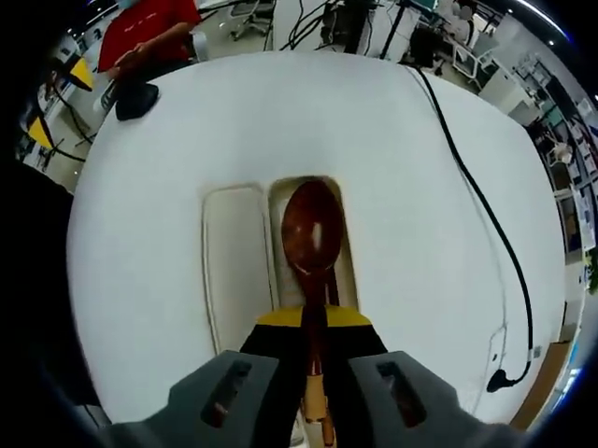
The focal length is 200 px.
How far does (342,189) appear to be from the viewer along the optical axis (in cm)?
16.0

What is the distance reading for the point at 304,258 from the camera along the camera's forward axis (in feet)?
0.401

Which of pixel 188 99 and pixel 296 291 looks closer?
pixel 296 291

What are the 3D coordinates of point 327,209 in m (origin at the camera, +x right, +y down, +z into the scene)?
(0.012, -0.006, 0.130)

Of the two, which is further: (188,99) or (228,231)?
(188,99)

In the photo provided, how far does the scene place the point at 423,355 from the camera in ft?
0.396

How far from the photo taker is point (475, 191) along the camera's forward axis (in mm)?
178

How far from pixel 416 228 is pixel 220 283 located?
165 mm

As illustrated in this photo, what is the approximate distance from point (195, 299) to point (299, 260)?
0.088 metres

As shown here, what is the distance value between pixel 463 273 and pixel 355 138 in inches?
6.83

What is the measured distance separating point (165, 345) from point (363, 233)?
0.193m

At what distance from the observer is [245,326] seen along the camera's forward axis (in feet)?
0.394

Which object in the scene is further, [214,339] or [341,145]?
[341,145]

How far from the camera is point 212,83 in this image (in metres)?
0.196

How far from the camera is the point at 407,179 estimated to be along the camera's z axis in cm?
17.0

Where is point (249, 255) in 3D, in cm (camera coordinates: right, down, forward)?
(-4.3, 2.7, 13.6)

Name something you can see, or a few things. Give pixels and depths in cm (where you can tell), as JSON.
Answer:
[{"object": "dark brown wooden spoon", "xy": [313, 245], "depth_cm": 12.5}, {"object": "black cable", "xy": [492, 218]}, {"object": "cream cutlery case", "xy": [234, 270], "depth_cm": 13.2}]

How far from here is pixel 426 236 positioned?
0.506ft
